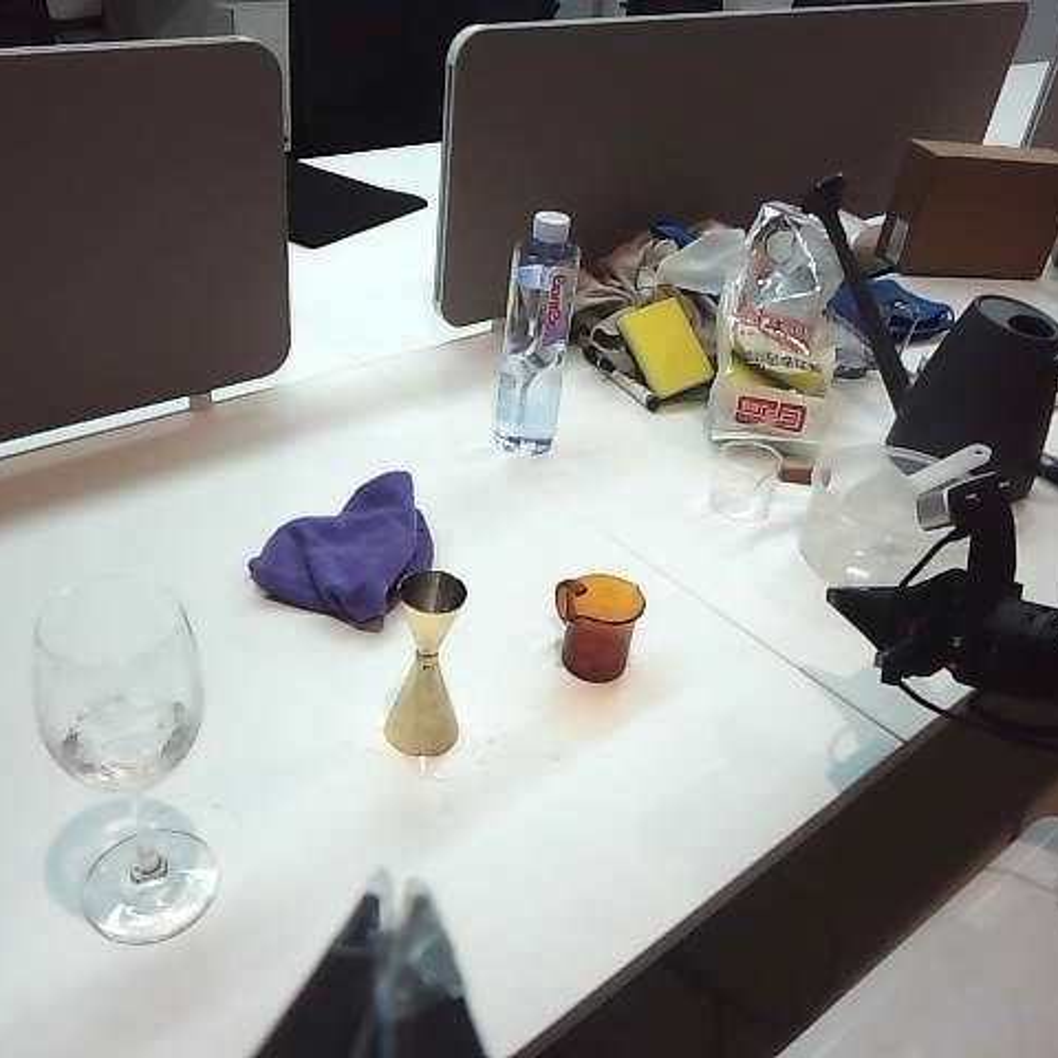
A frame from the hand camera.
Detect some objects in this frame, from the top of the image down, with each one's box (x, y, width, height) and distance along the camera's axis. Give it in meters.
- clear plastic bag: [710, 203, 132, 240]; 1.070 m
- clear plastic water bottle: [494, 212, 86, 242]; 0.903 m
- yellow sponge: [617, 298, 97, 101]; 1.117 m
- small clear glass: [710, 441, 72, 81]; 0.954 m
- clear plastic container: [800, 445, 165, 141]; 0.842 m
- purple cloth: [249, 472, 185, 154]; 0.786 m
- gold metal jigger: [384, 571, 83, 185]; 0.672 m
- amber glass cup: [555, 573, 91, 110]; 0.745 m
- clear wine glass: [33, 577, 185, 366]; 0.454 m

